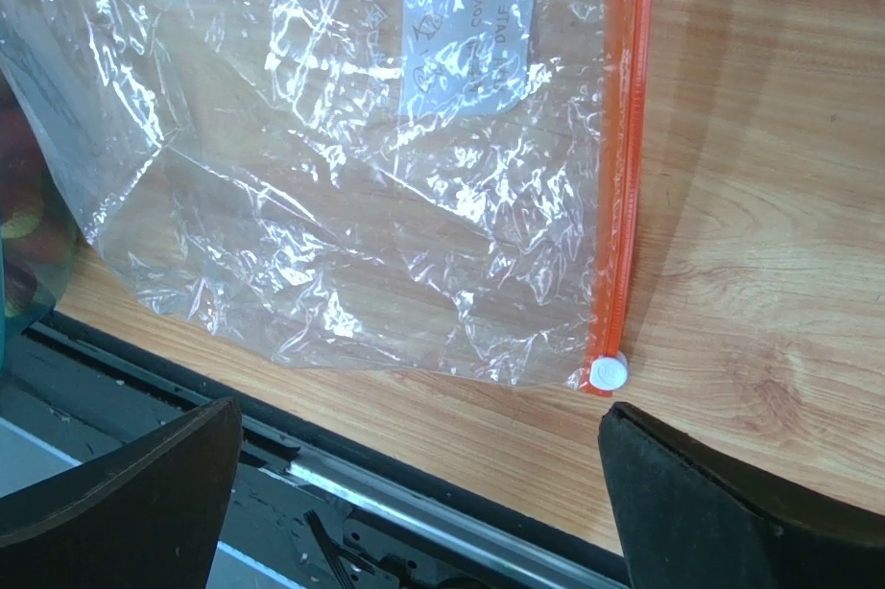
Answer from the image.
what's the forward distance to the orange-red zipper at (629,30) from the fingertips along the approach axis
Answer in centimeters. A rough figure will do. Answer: 12 centimeters
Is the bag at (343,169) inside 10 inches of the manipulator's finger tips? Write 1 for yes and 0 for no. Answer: 1
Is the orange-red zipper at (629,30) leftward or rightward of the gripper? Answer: Right
